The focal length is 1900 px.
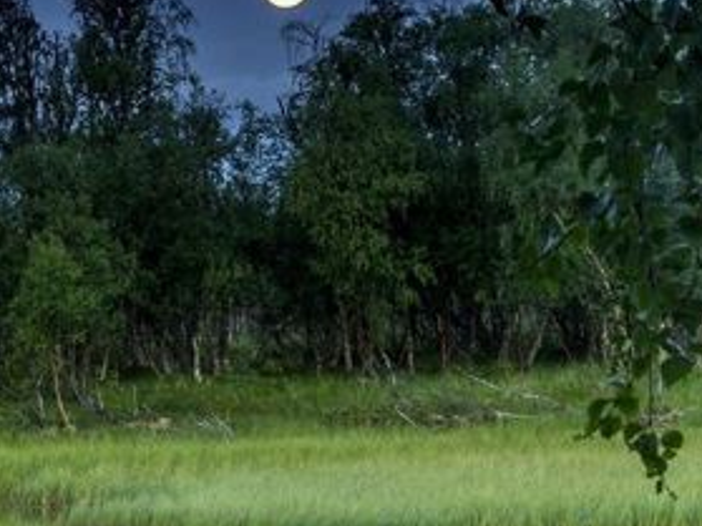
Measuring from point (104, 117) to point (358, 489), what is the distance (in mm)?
42802

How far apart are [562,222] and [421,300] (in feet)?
207

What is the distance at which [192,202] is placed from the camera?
208 ft

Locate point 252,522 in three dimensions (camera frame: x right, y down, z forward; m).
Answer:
(-1.40, 3.70, 27.46)

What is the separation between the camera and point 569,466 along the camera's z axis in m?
31.4

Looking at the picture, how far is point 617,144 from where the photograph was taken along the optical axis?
3.58 metres

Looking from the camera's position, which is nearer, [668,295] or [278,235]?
[668,295]

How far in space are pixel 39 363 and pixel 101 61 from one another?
946 inches

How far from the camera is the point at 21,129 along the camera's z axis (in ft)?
247

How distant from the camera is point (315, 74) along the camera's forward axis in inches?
2572

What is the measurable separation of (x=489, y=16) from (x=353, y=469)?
29333 millimetres

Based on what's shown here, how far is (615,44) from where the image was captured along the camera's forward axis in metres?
3.74

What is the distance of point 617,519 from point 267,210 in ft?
141

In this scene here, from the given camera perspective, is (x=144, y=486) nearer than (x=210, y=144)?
Yes

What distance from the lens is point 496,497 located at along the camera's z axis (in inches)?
1042

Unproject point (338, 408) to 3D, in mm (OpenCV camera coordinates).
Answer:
(-334, 3953, 51889)

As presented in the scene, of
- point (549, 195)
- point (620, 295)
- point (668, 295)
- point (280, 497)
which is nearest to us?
point (668, 295)

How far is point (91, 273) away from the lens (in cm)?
5083

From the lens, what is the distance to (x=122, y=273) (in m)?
56.1

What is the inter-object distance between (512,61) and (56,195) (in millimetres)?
15608

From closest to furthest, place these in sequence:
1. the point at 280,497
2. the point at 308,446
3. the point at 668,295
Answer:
the point at 668,295 < the point at 280,497 < the point at 308,446

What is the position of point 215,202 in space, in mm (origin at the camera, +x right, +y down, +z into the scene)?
(-4686, -2091, 65674)

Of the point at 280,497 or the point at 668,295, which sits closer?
the point at 668,295
